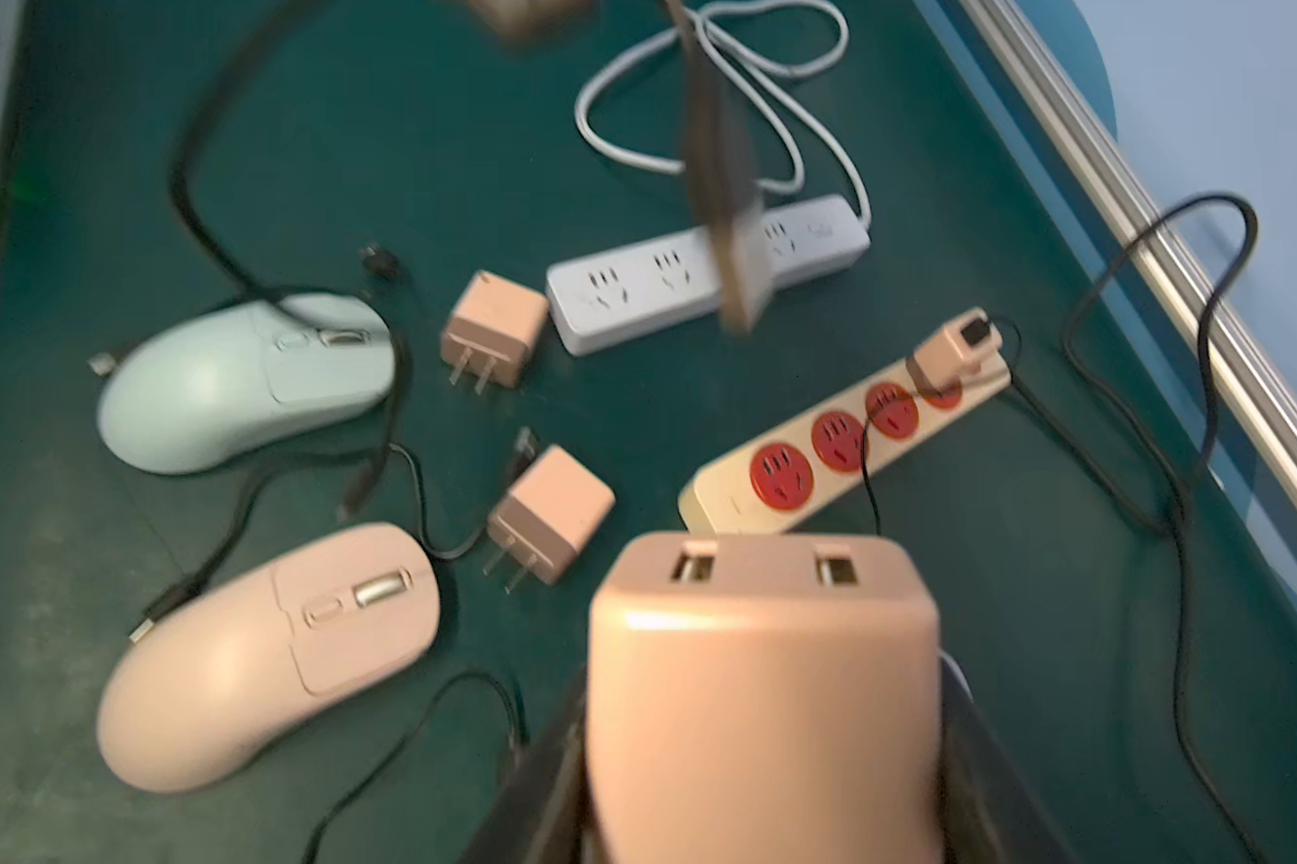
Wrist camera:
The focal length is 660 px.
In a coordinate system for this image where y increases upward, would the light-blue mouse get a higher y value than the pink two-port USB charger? Yes.
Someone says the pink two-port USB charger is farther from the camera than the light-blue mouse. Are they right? No.
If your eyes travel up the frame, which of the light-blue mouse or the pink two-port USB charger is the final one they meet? The light-blue mouse.
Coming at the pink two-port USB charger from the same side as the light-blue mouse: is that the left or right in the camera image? Left.
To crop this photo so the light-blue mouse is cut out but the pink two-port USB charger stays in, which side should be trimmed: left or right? Left.
